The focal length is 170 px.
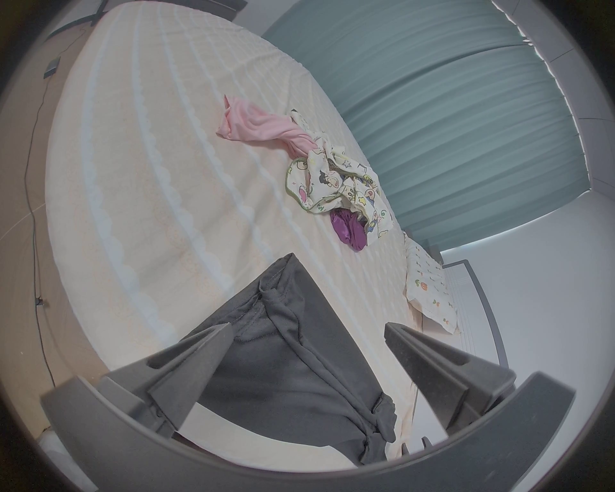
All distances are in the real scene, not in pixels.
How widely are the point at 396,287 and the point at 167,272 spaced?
29.13 inches

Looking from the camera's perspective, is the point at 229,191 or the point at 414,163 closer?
the point at 229,191

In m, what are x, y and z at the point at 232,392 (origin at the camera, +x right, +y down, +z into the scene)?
(-0.075, 0.146, 0.124)

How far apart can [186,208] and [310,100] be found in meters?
0.809

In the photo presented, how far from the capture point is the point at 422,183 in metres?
1.265

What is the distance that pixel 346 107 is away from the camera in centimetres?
123.7

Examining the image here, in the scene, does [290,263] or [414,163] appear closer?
[290,263]

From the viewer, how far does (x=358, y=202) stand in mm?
327

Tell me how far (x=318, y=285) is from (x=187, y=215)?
221 mm

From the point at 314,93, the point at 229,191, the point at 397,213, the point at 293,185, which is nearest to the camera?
the point at 229,191

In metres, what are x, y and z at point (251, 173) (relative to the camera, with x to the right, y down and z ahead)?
(-0.088, -0.115, 0.243)

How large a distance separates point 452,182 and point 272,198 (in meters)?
1.666

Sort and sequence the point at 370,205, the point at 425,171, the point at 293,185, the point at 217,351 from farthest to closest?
the point at 425,171
the point at 370,205
the point at 293,185
the point at 217,351

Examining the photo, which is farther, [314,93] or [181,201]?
[314,93]

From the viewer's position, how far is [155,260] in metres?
0.121

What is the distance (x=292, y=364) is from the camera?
0.184m

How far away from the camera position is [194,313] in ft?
0.444

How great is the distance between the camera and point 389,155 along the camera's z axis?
51.05 inches

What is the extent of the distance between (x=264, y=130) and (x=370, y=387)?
569 mm

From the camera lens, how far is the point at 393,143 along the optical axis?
1230 mm

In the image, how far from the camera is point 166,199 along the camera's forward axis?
0.142 metres

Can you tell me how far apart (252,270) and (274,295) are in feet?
0.146

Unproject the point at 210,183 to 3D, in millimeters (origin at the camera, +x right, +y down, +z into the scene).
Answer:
(-123, -81, 188)
